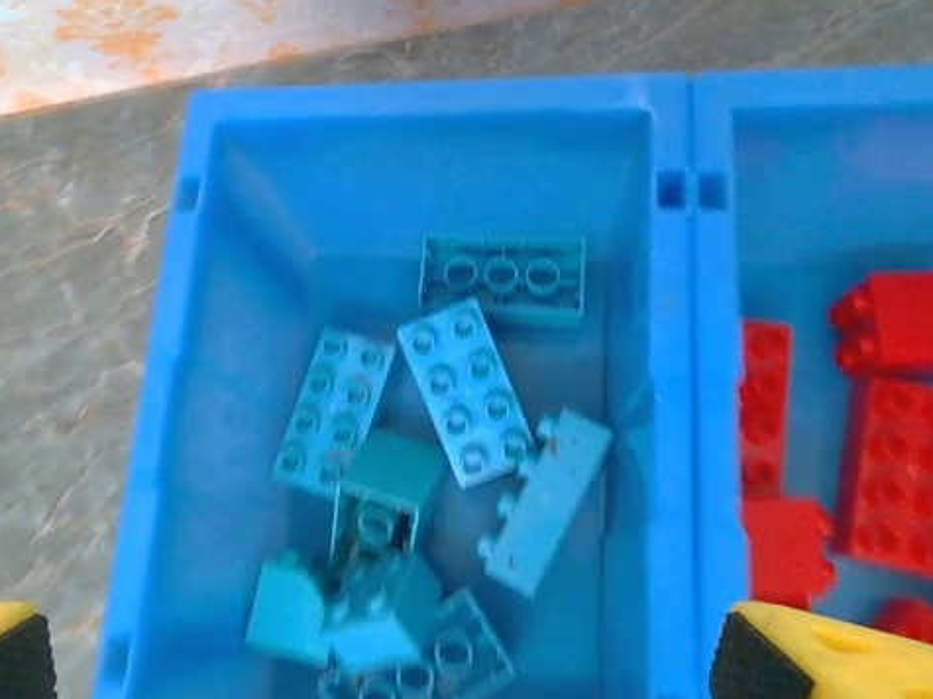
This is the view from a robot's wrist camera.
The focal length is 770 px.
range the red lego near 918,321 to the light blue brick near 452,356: 6 inches.
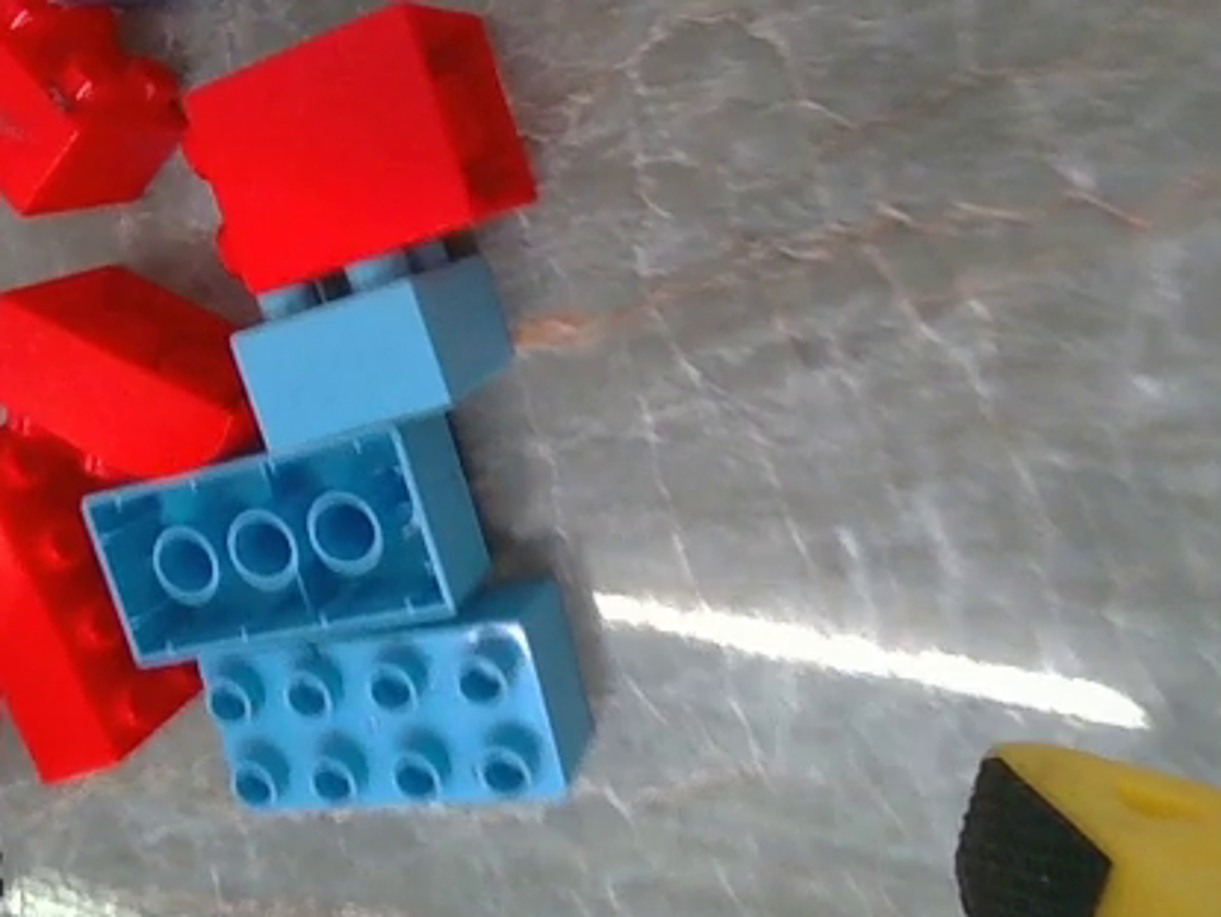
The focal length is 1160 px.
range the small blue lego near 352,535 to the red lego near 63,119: 3 inches.
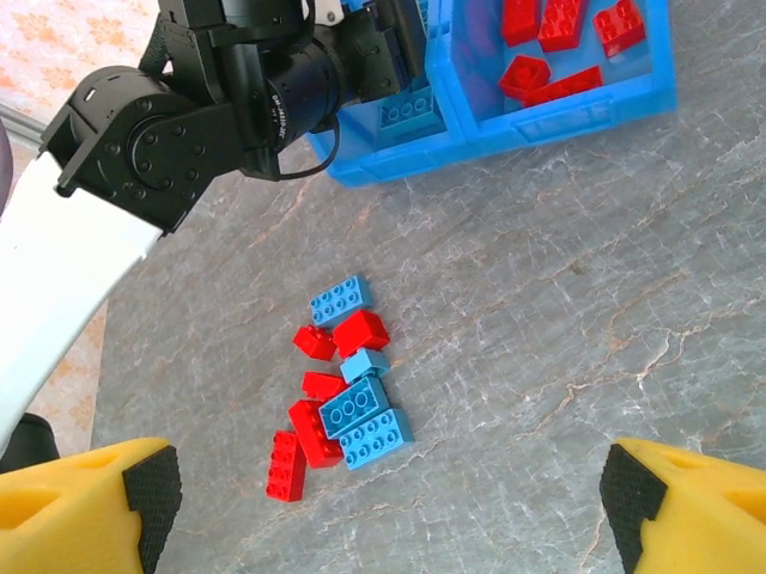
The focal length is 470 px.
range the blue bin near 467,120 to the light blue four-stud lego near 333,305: 9 inches.
